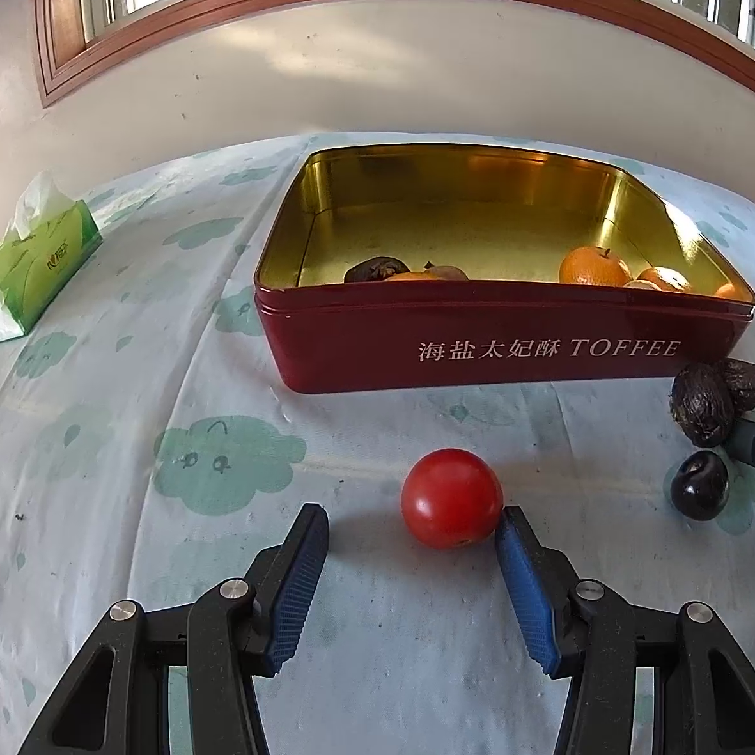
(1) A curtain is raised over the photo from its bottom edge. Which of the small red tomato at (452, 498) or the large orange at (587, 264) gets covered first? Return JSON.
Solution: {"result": "the small red tomato"}
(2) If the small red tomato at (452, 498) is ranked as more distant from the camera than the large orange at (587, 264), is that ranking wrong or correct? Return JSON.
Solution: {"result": "wrong"}
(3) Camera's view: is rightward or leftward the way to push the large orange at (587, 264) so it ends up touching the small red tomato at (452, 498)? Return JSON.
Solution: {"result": "leftward"}
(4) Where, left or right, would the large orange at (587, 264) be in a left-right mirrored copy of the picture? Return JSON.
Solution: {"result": "left"}
